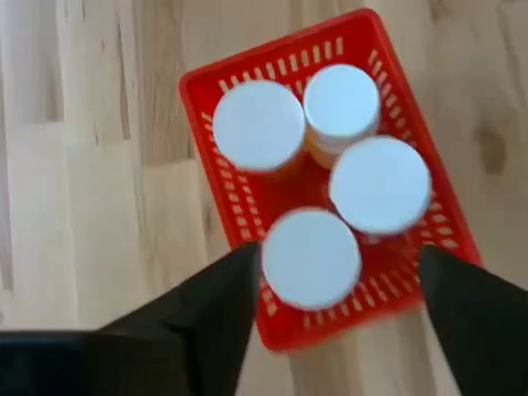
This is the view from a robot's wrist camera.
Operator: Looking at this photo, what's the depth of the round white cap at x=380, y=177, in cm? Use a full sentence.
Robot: From the lens, the round white cap at x=380, y=177 is about 16.3 centimeters away.
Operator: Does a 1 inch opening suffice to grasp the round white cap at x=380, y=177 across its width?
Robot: Nope.
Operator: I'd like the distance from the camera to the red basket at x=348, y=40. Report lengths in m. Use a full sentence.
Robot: The red basket at x=348, y=40 appears at a camera distance of 0.198 meters.
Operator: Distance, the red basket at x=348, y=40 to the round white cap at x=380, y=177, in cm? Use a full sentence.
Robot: As the crow flies, the red basket at x=348, y=40 to the round white cap at x=380, y=177 is 8.7 centimeters.
